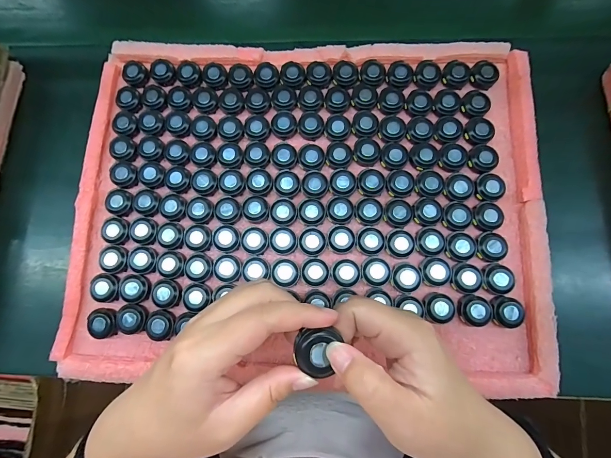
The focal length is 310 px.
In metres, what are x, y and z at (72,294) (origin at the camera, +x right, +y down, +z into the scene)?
(-0.246, 0.069, 0.324)

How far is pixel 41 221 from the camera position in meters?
0.419

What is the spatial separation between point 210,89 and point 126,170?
5.31 inches

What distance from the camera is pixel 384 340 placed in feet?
0.571

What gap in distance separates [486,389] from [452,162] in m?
0.225

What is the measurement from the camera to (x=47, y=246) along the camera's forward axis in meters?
0.425

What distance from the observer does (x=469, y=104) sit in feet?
1.113

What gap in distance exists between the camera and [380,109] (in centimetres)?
35.1

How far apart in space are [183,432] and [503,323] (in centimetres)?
28.9

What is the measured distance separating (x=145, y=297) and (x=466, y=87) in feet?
1.394

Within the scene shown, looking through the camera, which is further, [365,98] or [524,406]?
[524,406]

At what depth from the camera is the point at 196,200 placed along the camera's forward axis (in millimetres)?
335

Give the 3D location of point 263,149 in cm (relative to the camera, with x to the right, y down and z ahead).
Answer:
(-4.7, -8.8, 34.2)

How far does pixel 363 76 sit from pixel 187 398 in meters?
0.353

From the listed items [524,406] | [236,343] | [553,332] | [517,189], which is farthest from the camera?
[524,406]

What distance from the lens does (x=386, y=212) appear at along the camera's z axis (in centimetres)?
32.3

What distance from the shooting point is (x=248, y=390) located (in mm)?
169

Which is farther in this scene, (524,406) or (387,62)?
(524,406)

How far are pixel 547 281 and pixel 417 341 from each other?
22.0 cm

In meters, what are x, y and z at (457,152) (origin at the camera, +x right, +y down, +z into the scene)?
(0.162, -0.081, 0.327)

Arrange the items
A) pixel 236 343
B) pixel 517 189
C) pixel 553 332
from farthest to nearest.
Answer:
pixel 517 189
pixel 553 332
pixel 236 343

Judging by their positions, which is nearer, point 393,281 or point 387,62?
point 393,281

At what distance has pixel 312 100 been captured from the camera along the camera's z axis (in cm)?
34.9
